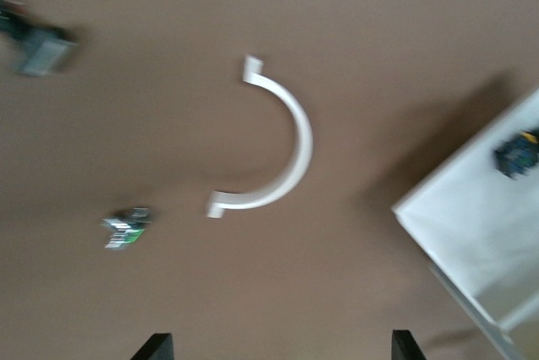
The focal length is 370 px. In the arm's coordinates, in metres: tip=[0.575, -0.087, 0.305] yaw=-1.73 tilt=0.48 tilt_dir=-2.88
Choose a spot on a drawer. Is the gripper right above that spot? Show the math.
Drawer: at (487, 243)
Going straight down, the gripper lands at: (241, 123)
Error right in the picture ≈ 0.316 m
Error up in the picture ≈ -0.177 m
Picture right, in the arm's axes = (cos(yaw), sin(yaw)) = (cos(-1.73), sin(-1.73)) = (-0.159, -0.987)
Picture up, in the arm's axes = (-sin(yaw), cos(yaw)) = (0.987, -0.159)
Move = error right × picture right + error up × picture up = 0.316 × (-0.159, -0.987) + (-0.177) × (0.987, -0.159) = (-0.225, -0.284) m
Target = tip + move = (0.575, -0.087) + (-0.225, -0.284) = (0.350, -0.371) m
Distance to move = √((-0.225)² + (-0.284)²) = 0.362 m
Lined up (within 0.02 m)? 0.362 ≥ 0.02, so no
